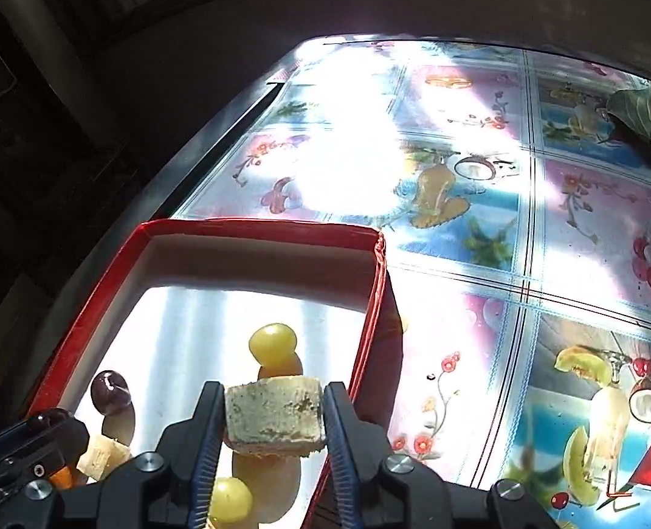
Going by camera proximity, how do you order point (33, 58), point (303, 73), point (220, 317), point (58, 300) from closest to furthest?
point (220, 317)
point (58, 300)
point (303, 73)
point (33, 58)

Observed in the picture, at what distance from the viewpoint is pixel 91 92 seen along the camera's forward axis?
1.392 metres

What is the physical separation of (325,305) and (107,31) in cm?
193.5

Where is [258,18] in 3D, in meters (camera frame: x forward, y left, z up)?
(1.123, 0.205, 0.894)

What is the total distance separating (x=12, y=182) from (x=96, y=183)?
432 mm

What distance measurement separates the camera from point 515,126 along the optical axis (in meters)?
0.298

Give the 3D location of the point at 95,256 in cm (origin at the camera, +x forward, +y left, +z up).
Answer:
(31.6, 22.2, 1.2)

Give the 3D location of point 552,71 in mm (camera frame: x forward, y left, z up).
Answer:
(334, -271, 227)

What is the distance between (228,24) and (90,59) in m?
0.782

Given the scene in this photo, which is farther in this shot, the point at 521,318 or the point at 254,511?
the point at 521,318

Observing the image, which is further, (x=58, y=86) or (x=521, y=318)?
(x=58, y=86)

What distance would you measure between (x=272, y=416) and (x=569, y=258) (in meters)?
0.206

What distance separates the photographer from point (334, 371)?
19.3 centimetres

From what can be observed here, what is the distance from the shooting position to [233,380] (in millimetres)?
202

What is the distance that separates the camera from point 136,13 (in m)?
1.280

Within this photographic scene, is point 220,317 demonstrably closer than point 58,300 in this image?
Yes

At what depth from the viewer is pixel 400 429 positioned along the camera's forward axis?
16.7 cm

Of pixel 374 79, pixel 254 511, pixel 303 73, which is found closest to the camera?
pixel 254 511

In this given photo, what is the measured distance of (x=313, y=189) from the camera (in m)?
0.299

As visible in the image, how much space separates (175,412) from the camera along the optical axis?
19.5 centimetres

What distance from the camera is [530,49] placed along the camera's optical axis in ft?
1.206

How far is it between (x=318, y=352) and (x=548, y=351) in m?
0.129

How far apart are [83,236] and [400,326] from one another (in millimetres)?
1350
